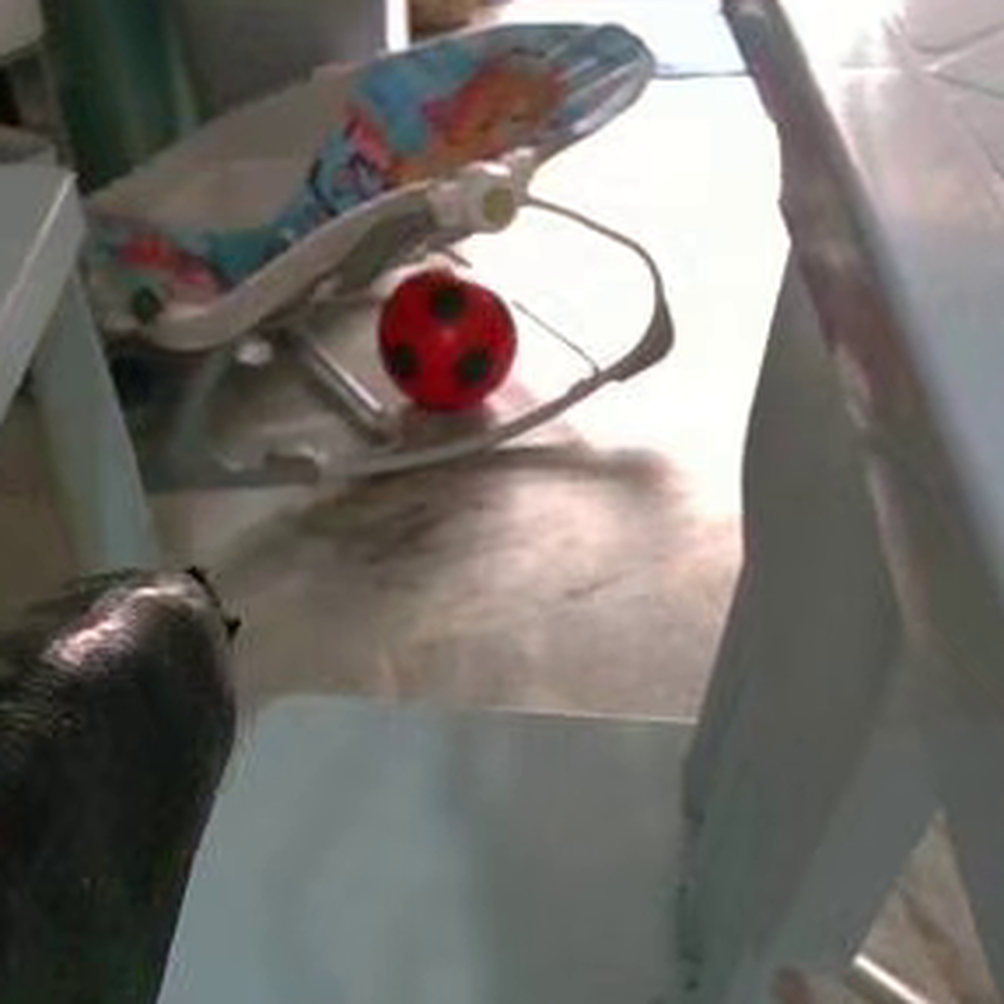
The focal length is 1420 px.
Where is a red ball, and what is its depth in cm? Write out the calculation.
Location: (449, 341)
Edge pixels: (386, 298), (500, 384)
Size in the image = sqrt((500 - 386)^2 + (384 - 298)^2) = 143 px
True size ≈ 14.8 cm
Distance = focal length * true size / size in the image = 1420 * 14.8 / 143 = 147.0 cm
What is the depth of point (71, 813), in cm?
7.4
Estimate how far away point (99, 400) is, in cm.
106.6
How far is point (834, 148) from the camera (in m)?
0.312
